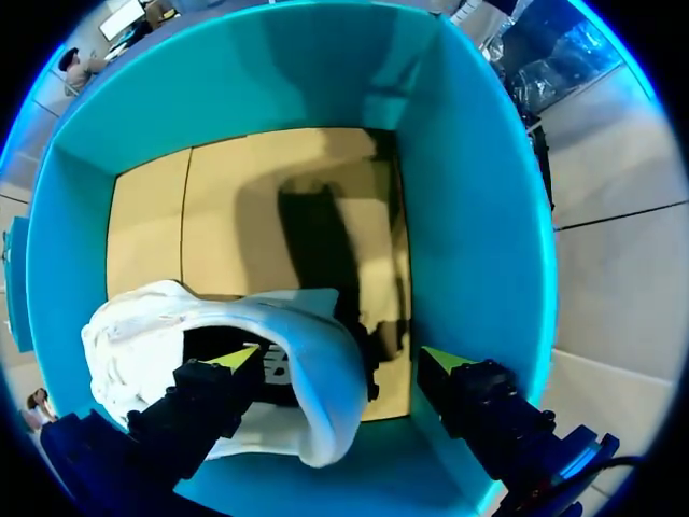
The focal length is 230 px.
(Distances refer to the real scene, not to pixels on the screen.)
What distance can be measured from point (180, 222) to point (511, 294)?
25.8 cm

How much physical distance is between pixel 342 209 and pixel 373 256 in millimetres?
48

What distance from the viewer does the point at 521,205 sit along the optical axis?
2.51 inches

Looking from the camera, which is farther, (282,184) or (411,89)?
(282,184)

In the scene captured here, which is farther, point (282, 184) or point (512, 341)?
point (282, 184)

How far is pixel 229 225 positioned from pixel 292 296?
0.282ft

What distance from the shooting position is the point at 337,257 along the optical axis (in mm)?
188

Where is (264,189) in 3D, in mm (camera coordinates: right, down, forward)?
(-70, -67, 188)

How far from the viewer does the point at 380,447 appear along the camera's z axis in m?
0.14

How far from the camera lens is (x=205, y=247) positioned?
0.18 m

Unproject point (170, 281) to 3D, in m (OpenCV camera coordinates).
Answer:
(-0.158, 0.016, 0.165)

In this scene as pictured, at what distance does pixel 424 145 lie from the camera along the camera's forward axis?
5.52 inches

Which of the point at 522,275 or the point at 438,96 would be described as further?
the point at 438,96

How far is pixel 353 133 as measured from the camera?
0.20 meters

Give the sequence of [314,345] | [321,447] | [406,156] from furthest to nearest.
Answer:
[406,156]
[314,345]
[321,447]

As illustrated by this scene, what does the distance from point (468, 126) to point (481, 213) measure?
0.149ft

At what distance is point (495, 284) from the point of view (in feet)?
0.28

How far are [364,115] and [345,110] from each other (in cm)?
1.9

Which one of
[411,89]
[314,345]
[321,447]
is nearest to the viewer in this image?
[321,447]

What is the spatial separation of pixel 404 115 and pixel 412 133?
1.05 inches

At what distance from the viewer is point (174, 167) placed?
0.18m

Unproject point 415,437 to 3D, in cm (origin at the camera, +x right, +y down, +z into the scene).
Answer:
(6.3, 15.1, 14.7)

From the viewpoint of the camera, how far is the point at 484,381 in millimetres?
62
